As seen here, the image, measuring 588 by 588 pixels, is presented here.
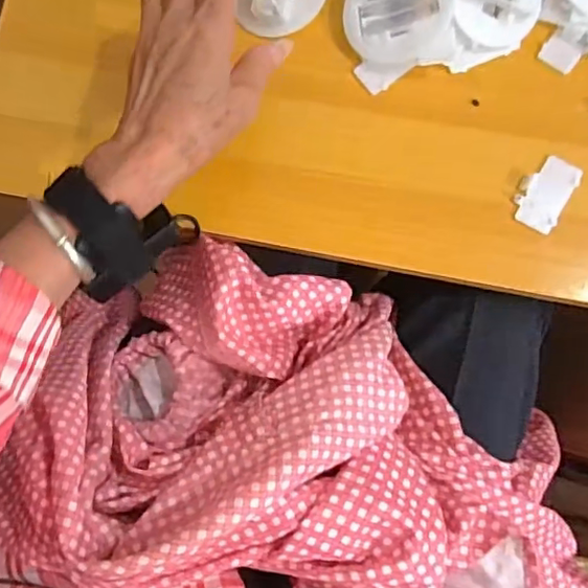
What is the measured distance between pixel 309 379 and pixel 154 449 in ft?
0.342

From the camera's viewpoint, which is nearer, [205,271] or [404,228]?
[205,271]

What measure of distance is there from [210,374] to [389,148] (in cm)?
19.4

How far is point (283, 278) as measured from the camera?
0.378 metres

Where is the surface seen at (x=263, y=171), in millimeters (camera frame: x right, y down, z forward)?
(-24, -87, 414)

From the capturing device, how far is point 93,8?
419mm

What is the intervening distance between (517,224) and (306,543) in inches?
9.27

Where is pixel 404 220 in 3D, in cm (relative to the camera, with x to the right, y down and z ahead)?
(7.2, -5.1, 41.5)

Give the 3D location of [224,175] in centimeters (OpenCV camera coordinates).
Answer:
(-5.1, -8.4, 40.9)

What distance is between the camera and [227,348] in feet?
1.179

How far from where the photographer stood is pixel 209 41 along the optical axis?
31.0 centimetres

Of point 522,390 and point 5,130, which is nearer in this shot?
point 5,130

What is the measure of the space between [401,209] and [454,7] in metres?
0.128

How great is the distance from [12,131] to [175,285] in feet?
0.525

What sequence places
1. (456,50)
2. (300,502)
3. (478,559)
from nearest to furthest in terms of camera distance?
(300,502) → (478,559) → (456,50)

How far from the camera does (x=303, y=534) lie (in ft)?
1.044

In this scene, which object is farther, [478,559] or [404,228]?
[404,228]

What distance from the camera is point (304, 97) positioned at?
16.05 inches

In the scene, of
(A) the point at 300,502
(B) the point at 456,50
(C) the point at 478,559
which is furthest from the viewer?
(B) the point at 456,50

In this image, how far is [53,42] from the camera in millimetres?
410

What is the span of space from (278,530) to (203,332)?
0.125m

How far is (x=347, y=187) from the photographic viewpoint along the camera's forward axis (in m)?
0.418

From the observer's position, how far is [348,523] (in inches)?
12.70
